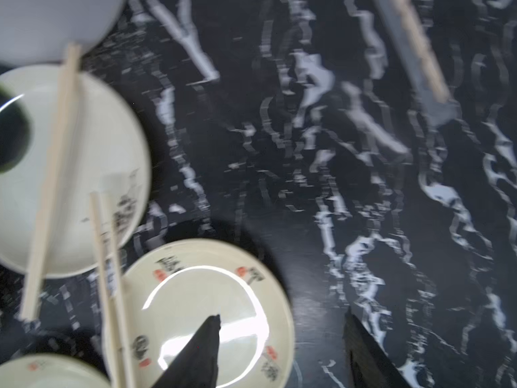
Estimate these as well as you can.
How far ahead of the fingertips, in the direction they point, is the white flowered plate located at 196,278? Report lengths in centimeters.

About 7.9 centimeters.

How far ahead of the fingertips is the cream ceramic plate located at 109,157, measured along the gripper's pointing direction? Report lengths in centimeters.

11.4 centimeters forward.

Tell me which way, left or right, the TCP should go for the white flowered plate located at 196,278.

For the white flowered plate located at 196,278, it's left.

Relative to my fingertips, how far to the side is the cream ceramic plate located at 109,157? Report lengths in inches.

5.8 inches to the left.

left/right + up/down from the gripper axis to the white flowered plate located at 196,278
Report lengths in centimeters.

In the end effector's frame, pointing the fingers straight at the white flowered plate located at 196,278 calls for a shift of 7.9 centimeters to the left and 5.2 centimeters down.

